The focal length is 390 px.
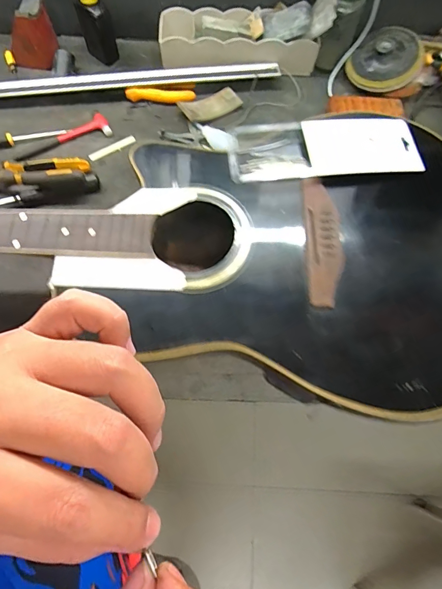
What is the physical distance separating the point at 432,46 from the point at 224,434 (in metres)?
1.044

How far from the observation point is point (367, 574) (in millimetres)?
1034

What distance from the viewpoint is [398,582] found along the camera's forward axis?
103.5 centimetres

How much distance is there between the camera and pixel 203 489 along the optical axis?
3.655 feet

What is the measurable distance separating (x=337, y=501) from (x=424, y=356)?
2.802 feet

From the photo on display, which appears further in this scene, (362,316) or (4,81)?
(4,81)

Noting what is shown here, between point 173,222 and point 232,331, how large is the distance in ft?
0.622

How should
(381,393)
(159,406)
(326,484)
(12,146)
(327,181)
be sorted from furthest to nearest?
(326,484) > (12,146) > (327,181) > (381,393) > (159,406)

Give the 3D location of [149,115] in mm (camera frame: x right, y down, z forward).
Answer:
(-122, -308, 669)

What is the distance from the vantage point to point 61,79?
66.7 cm

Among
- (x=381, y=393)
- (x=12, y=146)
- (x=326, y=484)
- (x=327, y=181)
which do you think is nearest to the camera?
(x=381, y=393)

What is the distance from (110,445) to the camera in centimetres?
13.0

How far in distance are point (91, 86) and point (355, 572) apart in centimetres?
126.2

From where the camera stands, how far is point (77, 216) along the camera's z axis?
0.457 m

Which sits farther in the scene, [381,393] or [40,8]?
[40,8]

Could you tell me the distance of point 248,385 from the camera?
120.4cm

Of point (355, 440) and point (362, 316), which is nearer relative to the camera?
point (362, 316)

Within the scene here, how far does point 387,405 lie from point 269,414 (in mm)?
836

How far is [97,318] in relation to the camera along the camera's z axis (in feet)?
0.512

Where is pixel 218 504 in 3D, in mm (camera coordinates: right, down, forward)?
(-6, 591, 1097)

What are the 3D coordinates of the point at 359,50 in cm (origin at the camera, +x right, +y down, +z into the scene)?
(23.6, -41.7, 66.4)

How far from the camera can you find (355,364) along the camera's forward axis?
1.305 ft

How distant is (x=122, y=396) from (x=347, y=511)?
1.128 m
